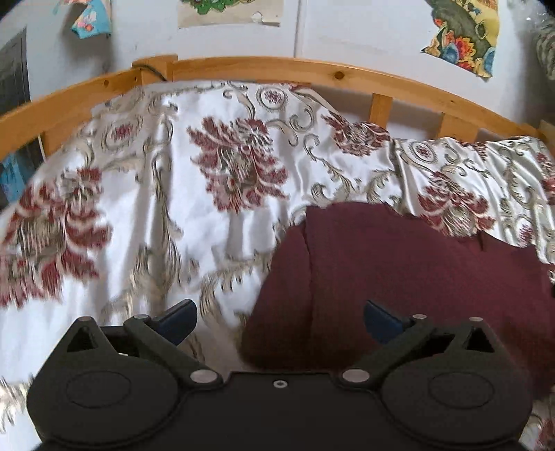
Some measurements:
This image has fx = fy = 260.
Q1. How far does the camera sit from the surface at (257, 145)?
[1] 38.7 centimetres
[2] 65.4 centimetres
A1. 1

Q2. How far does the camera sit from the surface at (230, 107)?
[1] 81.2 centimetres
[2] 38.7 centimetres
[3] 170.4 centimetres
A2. 2

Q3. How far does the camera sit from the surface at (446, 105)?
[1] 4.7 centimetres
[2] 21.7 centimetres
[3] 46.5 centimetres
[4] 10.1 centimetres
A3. 3

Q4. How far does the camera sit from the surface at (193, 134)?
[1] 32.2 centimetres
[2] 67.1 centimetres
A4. 1

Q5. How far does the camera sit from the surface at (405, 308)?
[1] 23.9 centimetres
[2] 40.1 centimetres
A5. 1

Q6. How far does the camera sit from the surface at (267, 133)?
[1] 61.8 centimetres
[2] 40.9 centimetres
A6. 2

